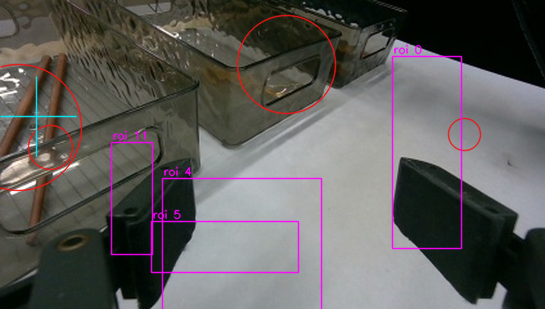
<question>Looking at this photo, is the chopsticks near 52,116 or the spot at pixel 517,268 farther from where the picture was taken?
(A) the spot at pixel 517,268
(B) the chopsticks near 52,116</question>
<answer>B</answer>
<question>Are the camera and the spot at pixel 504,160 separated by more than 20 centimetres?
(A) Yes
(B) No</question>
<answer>A</answer>
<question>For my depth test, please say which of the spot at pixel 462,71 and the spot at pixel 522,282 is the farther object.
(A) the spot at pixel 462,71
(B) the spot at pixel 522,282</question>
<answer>A</answer>
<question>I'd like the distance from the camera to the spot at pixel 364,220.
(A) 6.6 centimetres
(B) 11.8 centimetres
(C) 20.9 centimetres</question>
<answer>C</answer>
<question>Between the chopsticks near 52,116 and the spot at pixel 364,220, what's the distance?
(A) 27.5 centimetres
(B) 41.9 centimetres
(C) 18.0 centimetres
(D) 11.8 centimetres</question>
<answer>A</answer>
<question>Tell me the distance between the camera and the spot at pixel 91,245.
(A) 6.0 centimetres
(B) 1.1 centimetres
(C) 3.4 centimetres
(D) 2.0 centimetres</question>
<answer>A</answer>
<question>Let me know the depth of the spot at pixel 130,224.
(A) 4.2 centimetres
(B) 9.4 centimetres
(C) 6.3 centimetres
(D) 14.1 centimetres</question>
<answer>C</answer>
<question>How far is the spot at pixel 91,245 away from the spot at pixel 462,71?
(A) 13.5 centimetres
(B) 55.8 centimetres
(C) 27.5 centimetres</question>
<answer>B</answer>
